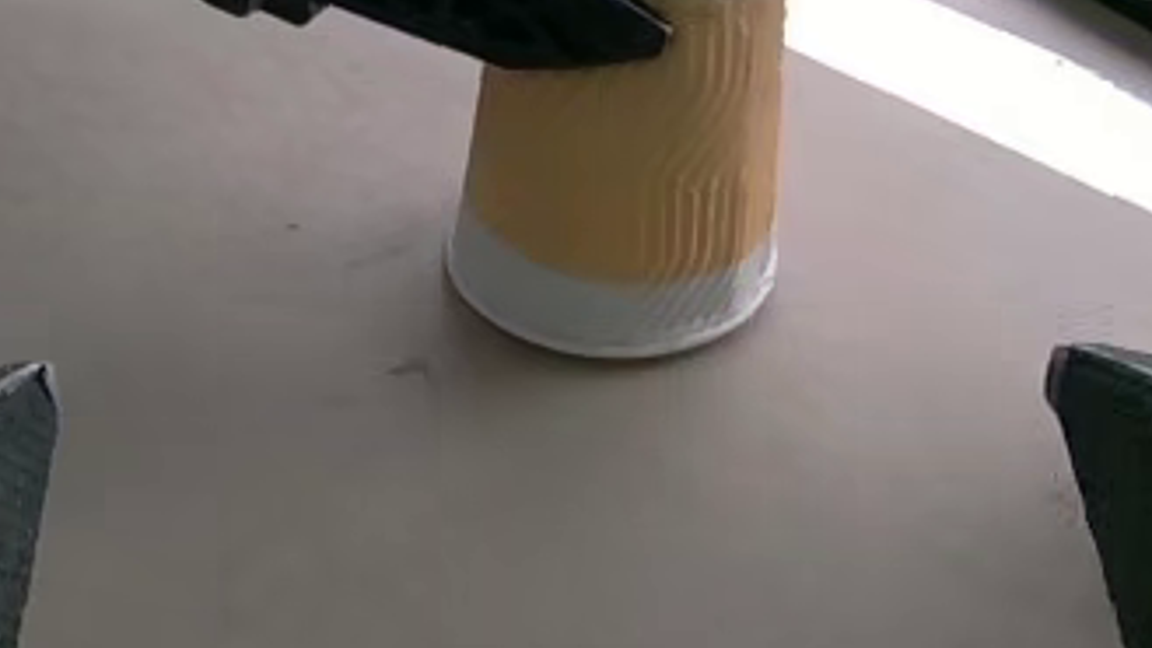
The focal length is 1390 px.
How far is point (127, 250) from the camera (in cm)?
30.6
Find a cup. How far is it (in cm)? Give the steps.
Position in the image: (628, 124)
Edges: (479, 80), (778, 137)
Span in pixels = √((778 − 479)² + (137 − 80)²) = 304 px
True span ≈ 6.0 cm
Distance from the camera = focal length × true span ÷ span in pixels = 1390 × 6.0 ÷ 304 = 27.4 cm
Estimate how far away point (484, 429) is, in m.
0.270
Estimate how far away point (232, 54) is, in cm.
37.0
